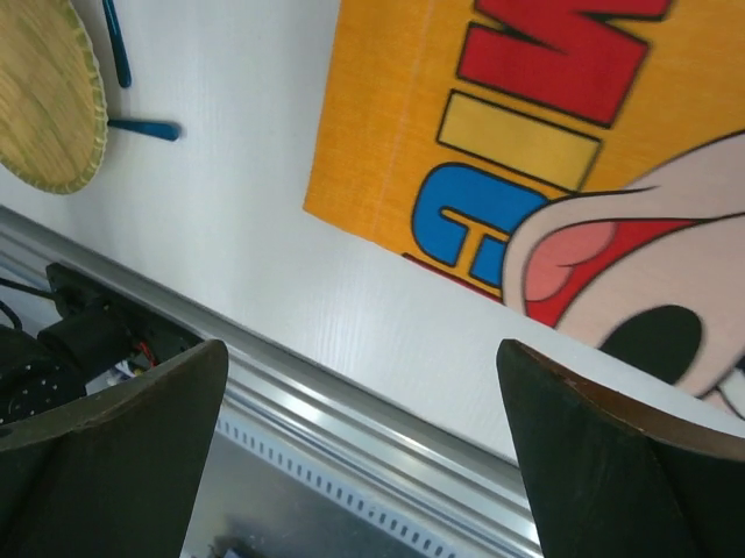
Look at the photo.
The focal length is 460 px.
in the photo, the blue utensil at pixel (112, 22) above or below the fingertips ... Above
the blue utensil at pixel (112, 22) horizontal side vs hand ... Left
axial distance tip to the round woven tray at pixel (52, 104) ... 0.242 m
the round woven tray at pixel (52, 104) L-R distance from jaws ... Left: 0.237 m
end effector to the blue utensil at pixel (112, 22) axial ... 0.232 m
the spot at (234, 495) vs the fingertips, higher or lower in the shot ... Lower
